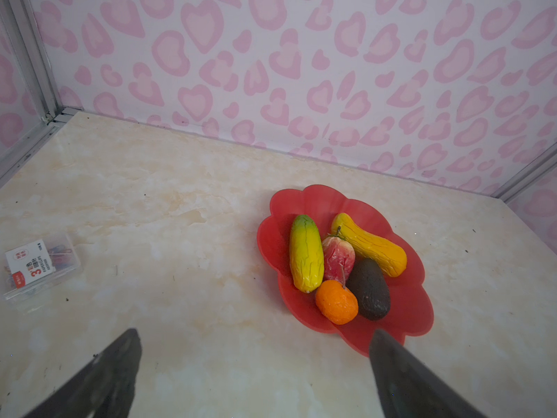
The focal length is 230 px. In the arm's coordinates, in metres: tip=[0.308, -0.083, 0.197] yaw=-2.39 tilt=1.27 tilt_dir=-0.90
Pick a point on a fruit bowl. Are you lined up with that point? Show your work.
Fruit bowl: at (320, 202)
Going straight down, the gripper lands at: (203, 413)
Offset right in the picture ≈ 0.164 m
Offset up in the picture ≈ 0.271 m
Picture right, in the arm's axes = (cos(yaw), sin(yaw)) = (cos(-2.39), sin(-2.39)) = (-0.731, -0.683)
Picture up, in the arm's axes = (-sin(yaw), cos(yaw)) = (0.683, -0.731)
Move = offset right × picture right + offset up × picture up = 0.164 × (-0.731, -0.683) + 0.271 × (0.683, -0.731) = (0.065, -0.310) m
Target = tip + move = (0.308, -0.083) + (0.065, -0.310) = (0.373, -0.393) m
Length of the move = √(0.065² + (-0.310)²) = 0.317 m
Lined up (within 0.02 m)? 0.317 ≥ 0.02, so no
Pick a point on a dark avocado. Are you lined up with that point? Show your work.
Dark avocado: at (367, 283)
Going straight down, the gripper lands at: (203, 413)
Offset right in the picture ≈ 0.190 m
Offset up in the picture ≈ 0.120 m
Picture right, in the arm's axes = (cos(yaw), sin(yaw)) = (cos(-2.39), sin(-2.39)) = (-0.731, -0.683)
Picture up, in the arm's axes = (-sin(yaw), cos(yaw)) = (0.683, -0.731)
Move = offset right × picture right + offset up × picture up = 0.190 × (-0.731, -0.683) + 0.120 × (0.683, -0.731) = (-0.057, -0.217) m
Target = tip + move = (0.308, -0.083) + (-0.057, -0.217) = (0.251, -0.300) m
Length of the move = √((-0.057)² + (-0.217)²) = 0.224 m
Lined up (within 0.02 m)? 0.224 ≥ 0.02, so no
